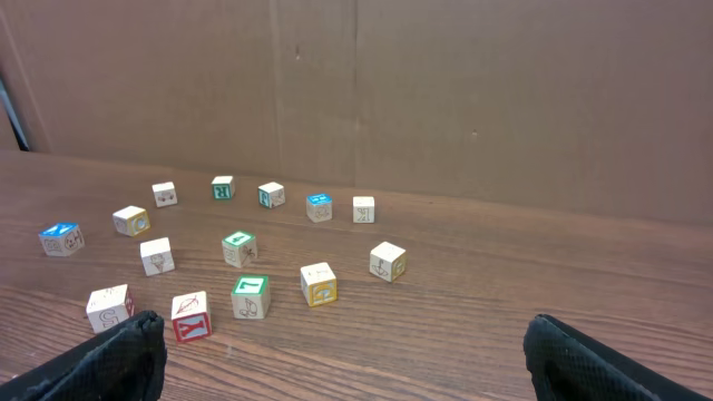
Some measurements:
Query: the pale cube @ (251,290) how wide
[a] 75 mm
[b] 17 mm
[c] 36 mm
[d] 159 mm
Result: c
Query: how far is it the white cube @ (109,305) to the red-edged block @ (192,328)
[a] 81 mm
[b] 48 mm
Result: a
